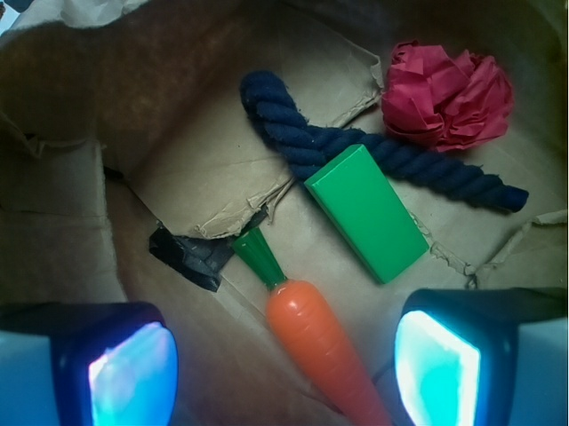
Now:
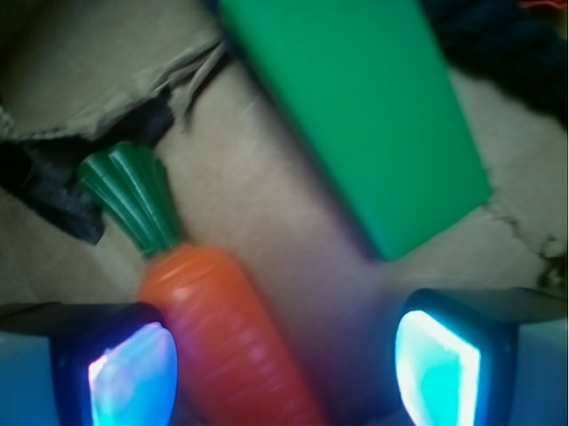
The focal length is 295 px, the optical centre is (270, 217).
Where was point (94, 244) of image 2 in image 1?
[215, 291]
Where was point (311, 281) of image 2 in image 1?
[347, 299]
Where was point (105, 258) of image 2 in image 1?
[222, 299]
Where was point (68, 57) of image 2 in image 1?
[194, 183]
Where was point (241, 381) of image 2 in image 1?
[322, 349]
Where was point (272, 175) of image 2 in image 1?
[320, 244]
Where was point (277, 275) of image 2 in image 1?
[328, 298]
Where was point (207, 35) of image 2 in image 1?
[284, 177]
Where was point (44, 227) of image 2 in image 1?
[188, 283]
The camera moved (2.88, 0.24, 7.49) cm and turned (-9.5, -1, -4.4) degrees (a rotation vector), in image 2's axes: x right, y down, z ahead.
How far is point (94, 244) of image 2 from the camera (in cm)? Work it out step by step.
Same point in image 1: (215, 291)
Lens distortion: small
With the camera's turn undone = (215, 291) rotated by (9.5, 1, 4.4) degrees = (218, 236)
Disparity in x = 218 - 94 = 124 px
Pixels from centre = 218 - 270 = -52 px
Depth = (focal length * move right - pixels from centre * move ahead) / disparity = (295 * 2.88 - (-52) * 7.49) / 124 = (849.6 - (-389.48)) / 124 = 1239.08 / 124 = 10.0 cm
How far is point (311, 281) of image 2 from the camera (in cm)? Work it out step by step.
Same point in image 1: (347, 299)
Lens distortion: small
With the camera's turn undone = (347, 299) rotated by (9.5, 1, 4.4) degrees = (345, 254)
Disparity in x = 345 - 311 = 34 px
Pixels from centre = 345 - 270 = 75 px
Depth = (focal length * move right - pixels from centre * move ahead) / disparity = (295 * 2.88 - 75 * 7.49) / 34 = (849.6 - 561.75) / 34 = 287.85 / 34 = 8.5 cm
